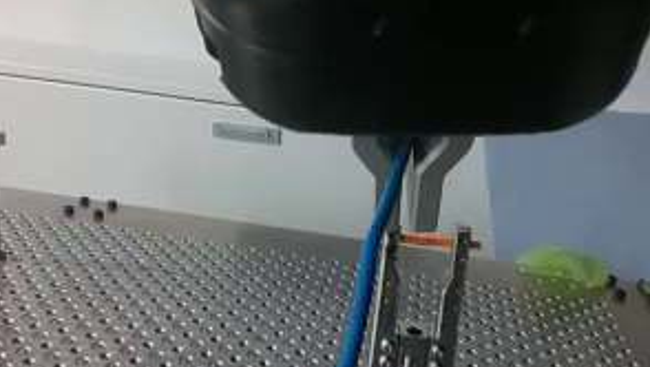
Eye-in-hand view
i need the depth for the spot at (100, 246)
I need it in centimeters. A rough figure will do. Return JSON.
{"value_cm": 60}
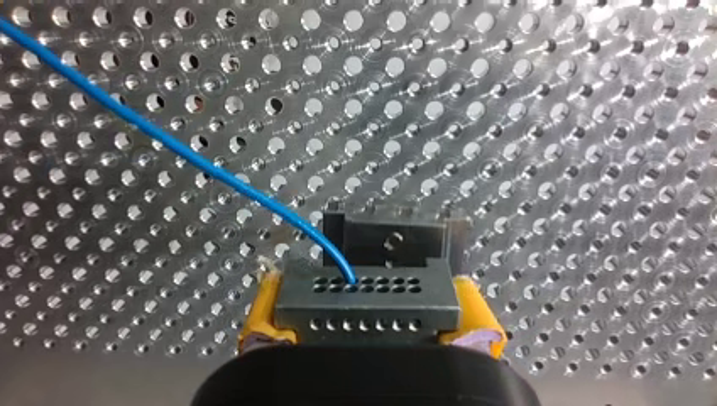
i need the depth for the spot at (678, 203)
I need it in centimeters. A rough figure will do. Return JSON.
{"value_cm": 26}
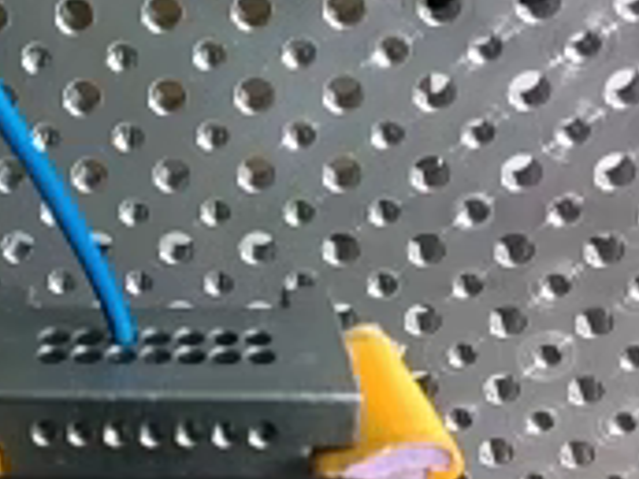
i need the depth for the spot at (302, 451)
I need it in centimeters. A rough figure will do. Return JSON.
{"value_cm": 12}
